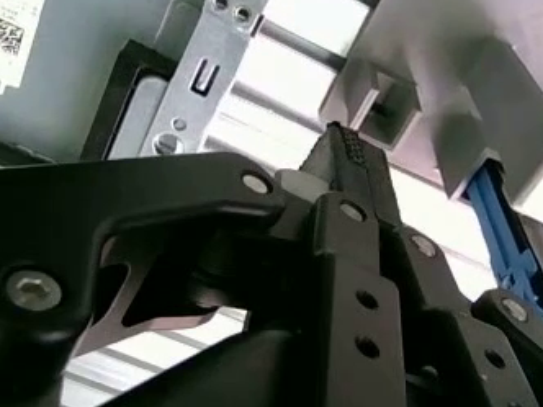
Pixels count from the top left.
Which of the surface at (x=453, y=303) and the surface at (x=141, y=147) is at the front, depth-wise?
[a] the surface at (x=141, y=147)
[b] the surface at (x=453, y=303)
[b]
Estimate depth: the surface at (x=511, y=143).
[a] 51.2 centimetres
[b] 14.0 centimetres
[c] 97.8 centimetres
[d] 26.8 centimetres
[d]
Which has the lower depth value, the surface at (x=311, y=224) or the surface at (x=49, y=5)?
[a] the surface at (x=311, y=224)
[b] the surface at (x=49, y=5)
[a]
Could you check if the surface at (x=439, y=15) is closer to the camera than 50 centimetres?
[a] Yes
[b] No
[a]
What's the length of the vector from the surface at (x=311, y=224) to the surface at (x=49, y=5)?
[a] 12.9 centimetres
[b] 6.4 centimetres
[a]
Find the depth of the surface at (x=80, y=283).
[a] 14.2 centimetres
[b] 7.8 centimetres
[c] 4.3 centimetres
[b]
